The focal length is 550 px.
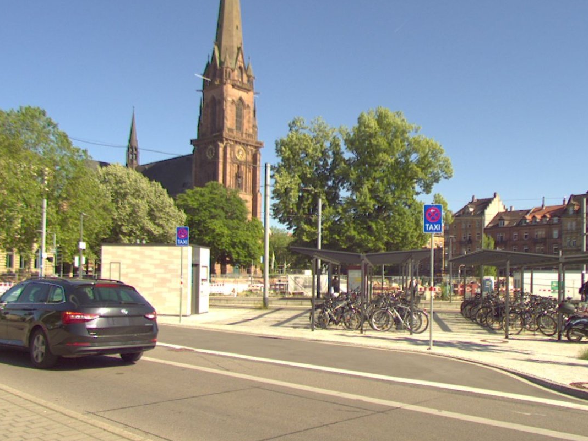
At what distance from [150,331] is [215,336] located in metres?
5.95

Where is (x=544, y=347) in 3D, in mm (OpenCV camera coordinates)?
(6545, 3218, 13830)

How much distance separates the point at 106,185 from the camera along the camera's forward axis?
7575 cm

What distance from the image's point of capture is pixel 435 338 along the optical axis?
15.8m

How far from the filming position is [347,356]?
1113 cm

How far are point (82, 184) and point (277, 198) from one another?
23544 millimetres

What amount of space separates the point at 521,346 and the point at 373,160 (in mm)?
47924

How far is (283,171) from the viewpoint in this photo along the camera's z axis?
207 feet

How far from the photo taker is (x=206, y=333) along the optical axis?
15748mm

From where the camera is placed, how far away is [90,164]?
69.5 metres

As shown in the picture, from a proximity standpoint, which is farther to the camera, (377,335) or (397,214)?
(397,214)

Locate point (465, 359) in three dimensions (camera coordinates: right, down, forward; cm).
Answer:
(336, 264, 1040)

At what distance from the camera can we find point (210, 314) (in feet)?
82.3

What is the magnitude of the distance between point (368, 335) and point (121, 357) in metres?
8.27

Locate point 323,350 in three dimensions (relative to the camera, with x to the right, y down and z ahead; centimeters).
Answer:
(66, 280, 1200)

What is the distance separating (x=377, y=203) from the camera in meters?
59.7

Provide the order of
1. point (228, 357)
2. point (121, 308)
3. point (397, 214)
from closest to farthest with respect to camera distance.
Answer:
point (121, 308), point (228, 357), point (397, 214)

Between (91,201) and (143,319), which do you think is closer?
(143,319)

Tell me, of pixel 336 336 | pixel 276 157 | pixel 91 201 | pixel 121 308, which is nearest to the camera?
pixel 121 308

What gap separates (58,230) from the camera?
213 feet

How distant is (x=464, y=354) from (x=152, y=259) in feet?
48.0

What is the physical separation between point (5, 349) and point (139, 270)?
41.5 feet

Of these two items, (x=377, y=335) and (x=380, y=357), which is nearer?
(x=380, y=357)
